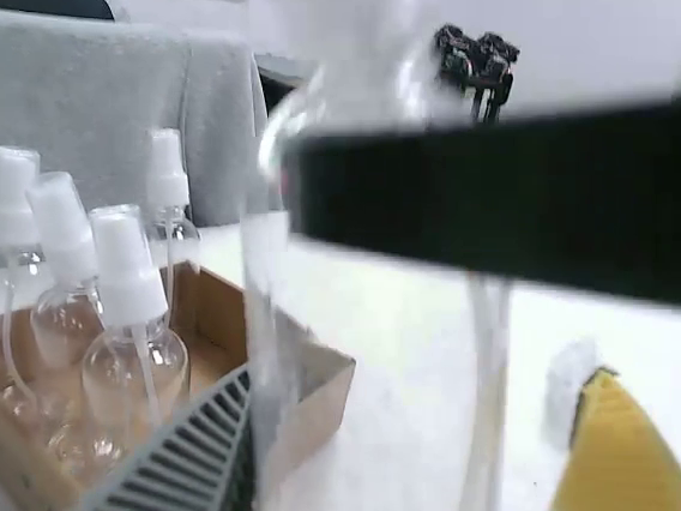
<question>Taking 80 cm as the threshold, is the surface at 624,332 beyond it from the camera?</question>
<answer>no</answer>
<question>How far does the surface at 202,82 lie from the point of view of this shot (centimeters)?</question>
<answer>49.1</answer>
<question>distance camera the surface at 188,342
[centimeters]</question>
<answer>36.1</answer>
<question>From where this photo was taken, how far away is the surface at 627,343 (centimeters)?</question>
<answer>47.1</answer>
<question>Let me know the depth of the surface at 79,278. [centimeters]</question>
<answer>22.1</answer>
